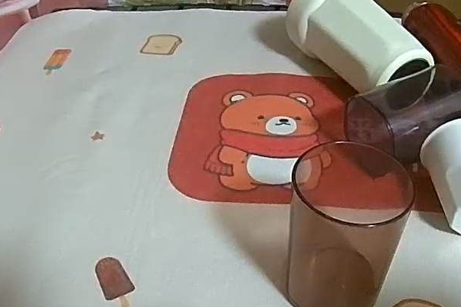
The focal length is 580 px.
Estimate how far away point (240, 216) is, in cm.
42.3
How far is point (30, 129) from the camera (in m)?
0.51
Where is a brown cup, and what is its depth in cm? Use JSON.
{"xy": [339, 233], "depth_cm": 29.5}
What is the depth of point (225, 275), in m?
0.38
